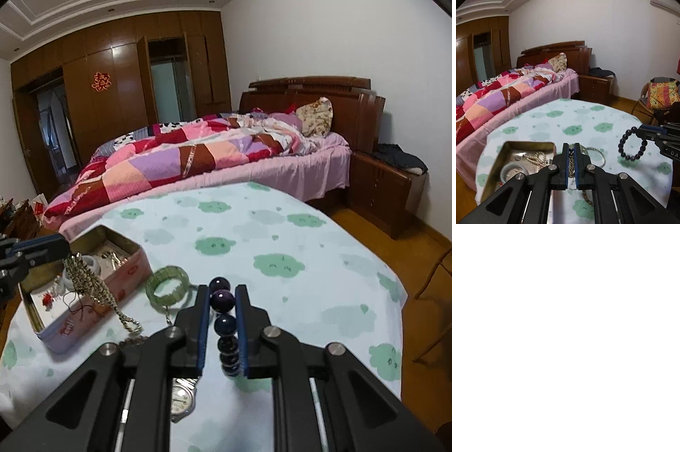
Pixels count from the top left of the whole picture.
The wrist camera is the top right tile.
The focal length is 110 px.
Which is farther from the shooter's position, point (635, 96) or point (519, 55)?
point (519, 55)

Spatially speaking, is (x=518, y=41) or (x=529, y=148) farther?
(x=518, y=41)

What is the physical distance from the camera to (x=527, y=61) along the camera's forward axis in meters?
2.243

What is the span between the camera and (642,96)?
3.548 feet

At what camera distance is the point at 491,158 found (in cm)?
23.7

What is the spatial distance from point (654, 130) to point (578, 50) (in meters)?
1.819

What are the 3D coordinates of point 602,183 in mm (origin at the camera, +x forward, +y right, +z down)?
(56, 23, 47)

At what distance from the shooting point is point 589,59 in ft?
5.275

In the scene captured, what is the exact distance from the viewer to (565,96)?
1.445m

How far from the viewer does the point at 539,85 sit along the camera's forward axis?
1.182 meters

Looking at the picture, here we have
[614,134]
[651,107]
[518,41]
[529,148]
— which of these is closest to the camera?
[529,148]

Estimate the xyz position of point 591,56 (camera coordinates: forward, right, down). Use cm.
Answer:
(172.7, 42.6, -102.7)

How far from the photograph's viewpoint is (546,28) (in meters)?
1.828

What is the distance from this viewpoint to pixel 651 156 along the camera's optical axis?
21.4cm

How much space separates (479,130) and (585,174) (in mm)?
848

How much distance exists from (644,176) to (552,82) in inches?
52.84

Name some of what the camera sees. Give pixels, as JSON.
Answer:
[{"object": "pale bangle", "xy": [513, 169]}, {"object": "purple bead bracelet", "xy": [631, 144]}, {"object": "thin silver bangle", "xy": [596, 151]}]

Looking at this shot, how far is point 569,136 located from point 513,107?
0.726 m
